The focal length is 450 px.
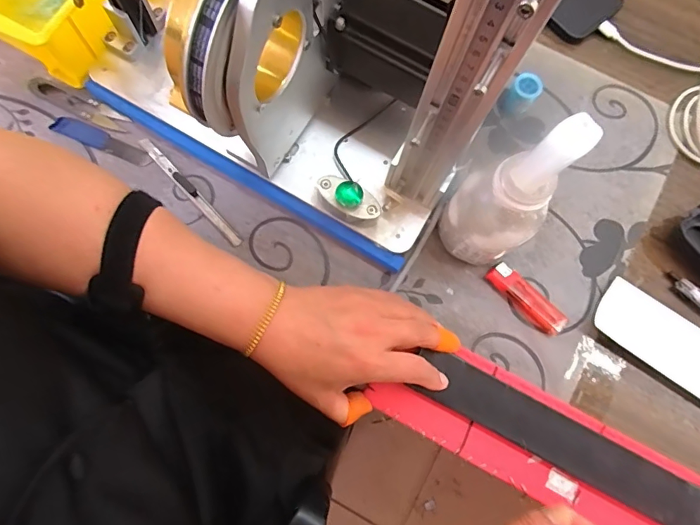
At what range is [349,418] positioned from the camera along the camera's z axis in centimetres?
36.4

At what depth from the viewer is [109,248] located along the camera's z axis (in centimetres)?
29.6

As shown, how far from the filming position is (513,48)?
0.214 m

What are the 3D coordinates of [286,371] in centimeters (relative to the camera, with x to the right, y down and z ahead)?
(-4.8, 8.1, 33.3)

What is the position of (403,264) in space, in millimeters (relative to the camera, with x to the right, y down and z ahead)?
(48, 2, 405)

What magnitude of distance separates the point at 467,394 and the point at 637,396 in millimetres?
157

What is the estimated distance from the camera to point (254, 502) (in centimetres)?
42.1

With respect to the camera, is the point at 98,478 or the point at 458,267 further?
the point at 458,267

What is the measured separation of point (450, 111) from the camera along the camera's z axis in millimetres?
274

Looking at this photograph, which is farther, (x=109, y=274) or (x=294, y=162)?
(x=294, y=162)

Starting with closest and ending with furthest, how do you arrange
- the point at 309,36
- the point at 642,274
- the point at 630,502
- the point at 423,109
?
1. the point at 423,109
2. the point at 309,36
3. the point at 630,502
4. the point at 642,274

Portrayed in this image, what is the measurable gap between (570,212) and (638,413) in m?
0.189

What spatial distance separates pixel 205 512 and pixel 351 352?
0.171 meters

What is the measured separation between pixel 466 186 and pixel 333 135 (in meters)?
0.147

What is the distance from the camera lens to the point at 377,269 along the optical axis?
0.418 m

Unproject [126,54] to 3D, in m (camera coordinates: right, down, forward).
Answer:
(-0.220, -0.204, 0.433)

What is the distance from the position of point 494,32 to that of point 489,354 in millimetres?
278

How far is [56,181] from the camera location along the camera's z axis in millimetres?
285

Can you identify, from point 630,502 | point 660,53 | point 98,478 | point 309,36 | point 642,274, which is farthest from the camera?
point 660,53

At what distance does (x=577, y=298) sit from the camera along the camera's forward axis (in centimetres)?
42.0

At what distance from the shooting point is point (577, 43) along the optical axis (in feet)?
1.606

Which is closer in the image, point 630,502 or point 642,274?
point 630,502

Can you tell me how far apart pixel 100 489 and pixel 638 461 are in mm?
391
